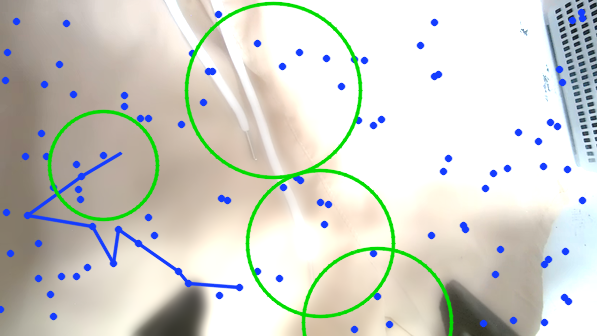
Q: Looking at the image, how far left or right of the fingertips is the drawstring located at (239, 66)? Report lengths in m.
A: Left 0.053 m
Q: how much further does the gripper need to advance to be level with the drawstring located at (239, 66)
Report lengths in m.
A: 0.111 m
